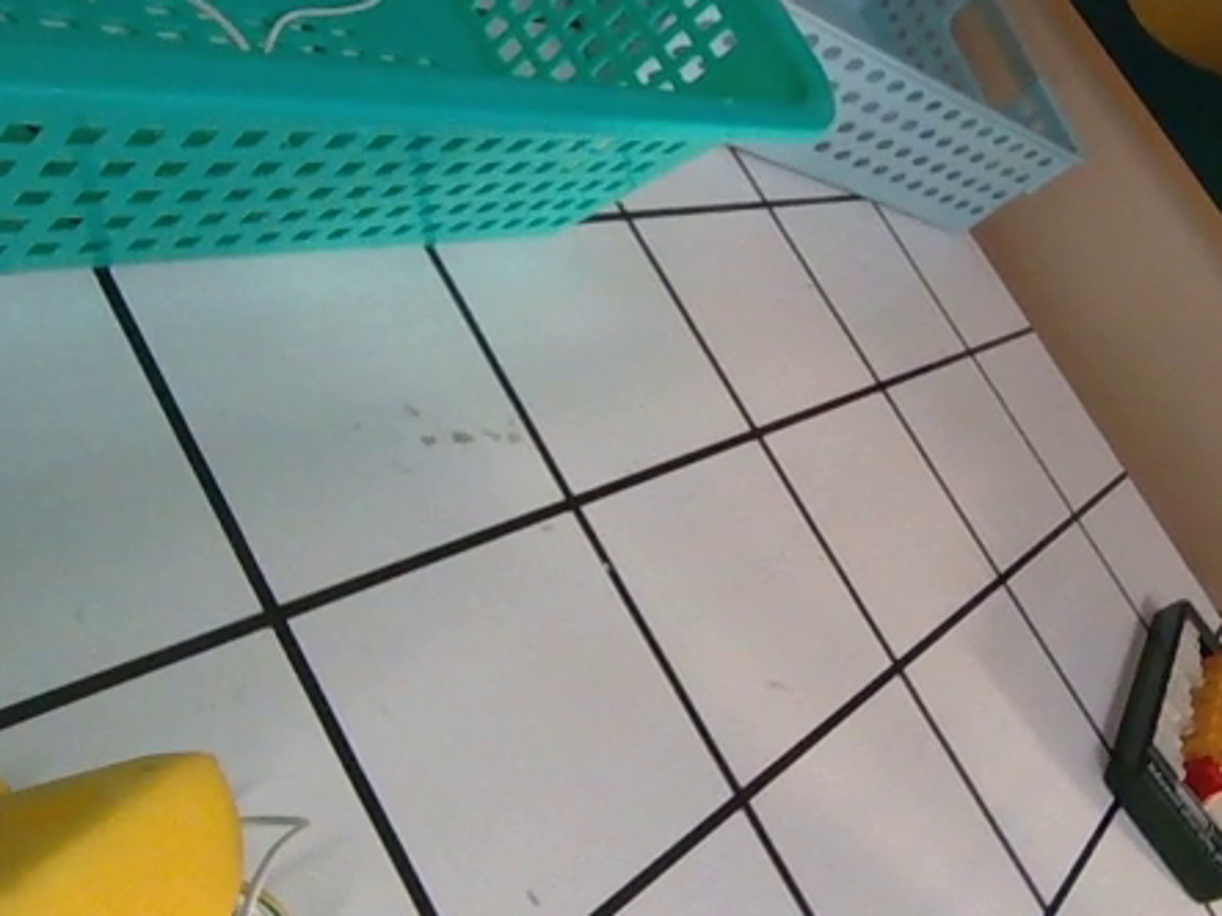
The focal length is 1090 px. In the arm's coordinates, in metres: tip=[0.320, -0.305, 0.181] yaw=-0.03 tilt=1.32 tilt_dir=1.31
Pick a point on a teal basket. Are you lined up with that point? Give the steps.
Teal basket: pixel (586, 28)
Where the gripper would land if lowered vertically: below the picture
Offset right in the picture ≈ 0.012 m
Offset up in the picture ≈ 0.324 m
Picture right, in the arm's axes = (cos(yaw), sin(yaw)) = (cos(-0.03), sin(-0.03)) = (1.000, -0.030)
Picture up, in the arm's axes = (-sin(yaw), cos(yaw)) = (0.030, 1.000)
Move = offset right × picture right + offset up × picture up = 0.012 × (1.000, -0.030) + 0.324 × (0.030, 1.000) = (0.022, 0.324) m
Goal = tip + move = (0.320, -0.305) + (0.022, 0.324) = (0.342, 0.019) m
Length of the move = √(0.022² + 0.324²) = 0.325 m
Lined up (within 0.02 m)? 0.325 ≥ 0.02, so no
